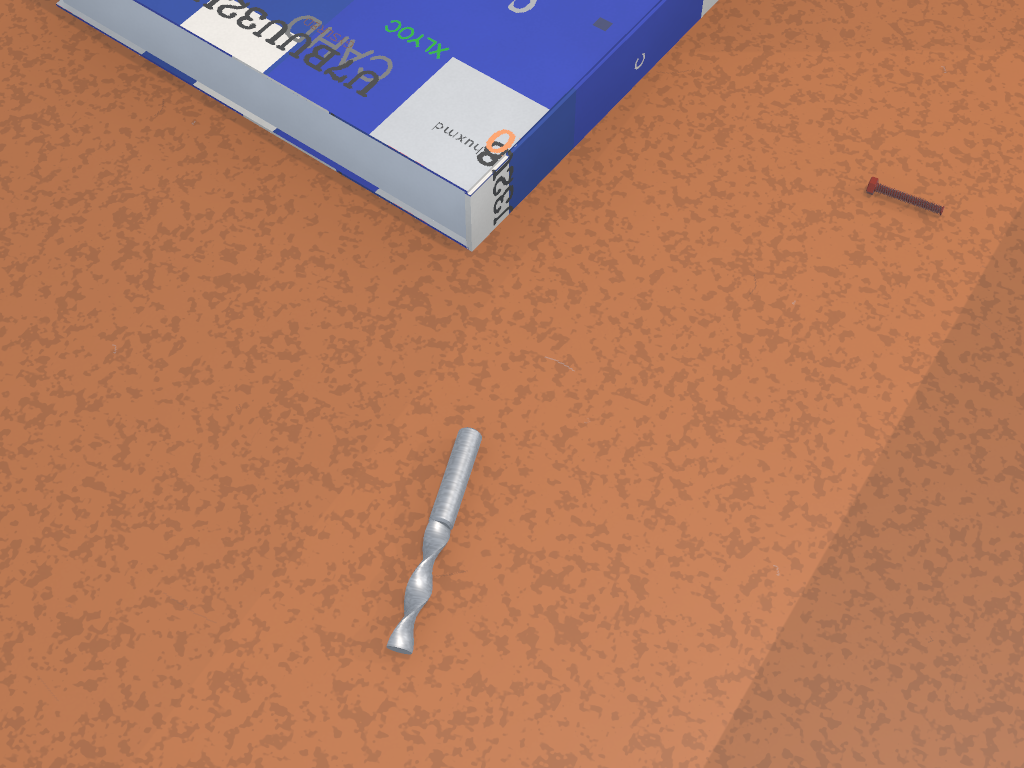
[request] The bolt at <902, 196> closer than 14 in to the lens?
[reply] No.
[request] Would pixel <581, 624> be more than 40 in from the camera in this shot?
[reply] No.
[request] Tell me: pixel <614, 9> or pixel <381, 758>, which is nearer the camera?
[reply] Pixel <381, 758>.
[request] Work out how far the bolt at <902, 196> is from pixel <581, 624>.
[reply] 6.6 in.
